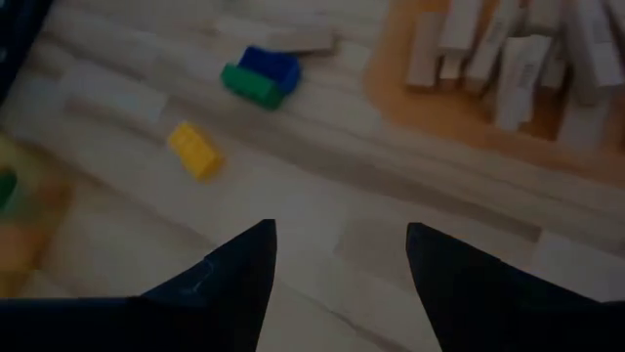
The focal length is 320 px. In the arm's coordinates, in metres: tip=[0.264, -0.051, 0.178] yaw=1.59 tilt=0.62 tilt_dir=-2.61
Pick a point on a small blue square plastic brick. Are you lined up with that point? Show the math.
Small blue square plastic brick: pixel (276, 65)
Spot straight below the gripper: (397, 232)
Gap right in the picture ≈ -0.112 m
Gap up in the picture ≈ 0.169 m
Picture right, in the arm's axes = (cos(yaw), sin(yaw)) = (cos(1.59), sin(1.59)) = (-0.019, 1.000)
Picture up, in the arm's axes = (-sin(yaw), cos(yaw)) = (-1.000, -0.019)
Move = gap right × picture right + gap up × picture up = -0.112 × (-0.019, 1.000) + 0.169 × (-1.000, -0.019) = (-0.167, -0.115) m
New position = tip + move = (0.264, -0.051) + (-0.167, -0.115) = (0.097, -0.166) m
Distance to move = √((-0.167)² + (-0.115)²) = 0.203 m
Lined up (within 0.02 m)? 0.203 ≥ 0.02, so no
